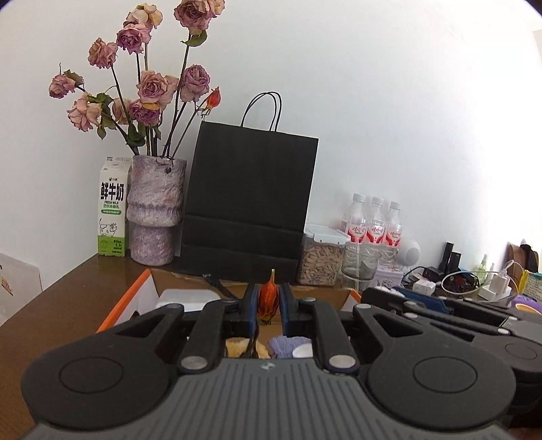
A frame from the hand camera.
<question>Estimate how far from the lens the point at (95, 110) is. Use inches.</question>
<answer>13.9 in</answer>
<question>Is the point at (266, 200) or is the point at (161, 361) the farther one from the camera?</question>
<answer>the point at (266, 200)</answer>
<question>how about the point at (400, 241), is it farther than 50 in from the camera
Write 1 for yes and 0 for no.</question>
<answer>0</answer>
